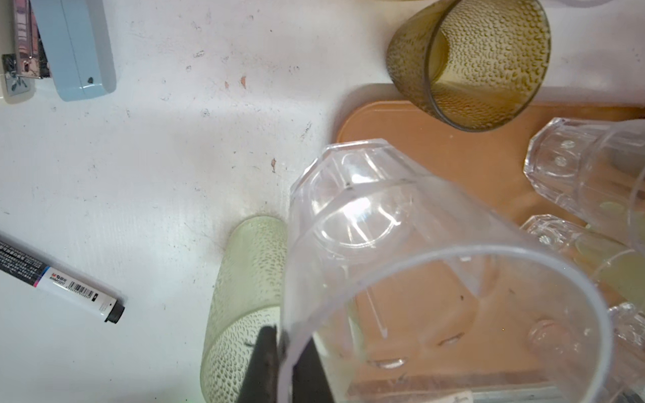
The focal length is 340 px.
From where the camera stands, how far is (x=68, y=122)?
0.21 meters

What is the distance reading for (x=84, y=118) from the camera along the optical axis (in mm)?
212

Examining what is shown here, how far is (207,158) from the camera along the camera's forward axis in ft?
0.80

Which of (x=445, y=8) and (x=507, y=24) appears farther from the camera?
(x=507, y=24)

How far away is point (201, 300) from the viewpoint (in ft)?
0.95

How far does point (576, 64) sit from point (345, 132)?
0.653 ft

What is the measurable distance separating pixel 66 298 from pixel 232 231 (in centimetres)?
13.1

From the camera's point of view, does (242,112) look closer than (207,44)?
No

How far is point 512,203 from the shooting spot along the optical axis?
1.064 feet

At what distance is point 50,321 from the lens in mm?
262

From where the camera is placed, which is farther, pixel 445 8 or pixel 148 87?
pixel 148 87

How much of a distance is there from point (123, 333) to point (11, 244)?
0.11m

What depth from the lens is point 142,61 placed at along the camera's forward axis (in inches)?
8.18

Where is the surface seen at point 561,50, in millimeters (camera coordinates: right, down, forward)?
(189, -115, 284)

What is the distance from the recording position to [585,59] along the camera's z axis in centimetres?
29.3

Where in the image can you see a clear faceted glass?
(398, 279)

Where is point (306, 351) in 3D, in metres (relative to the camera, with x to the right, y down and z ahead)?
(-0.004, 0.032, 0.084)

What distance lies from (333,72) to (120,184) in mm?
176
